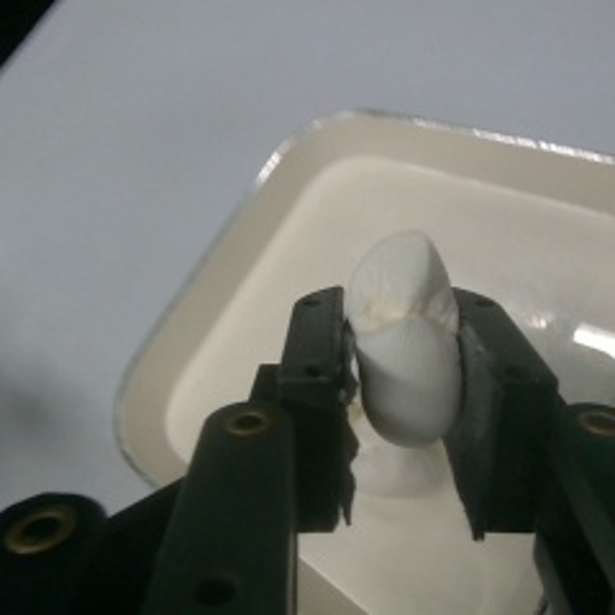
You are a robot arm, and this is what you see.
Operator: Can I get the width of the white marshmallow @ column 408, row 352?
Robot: 0.6 inches.
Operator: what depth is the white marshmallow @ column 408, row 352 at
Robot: 3.4 inches.
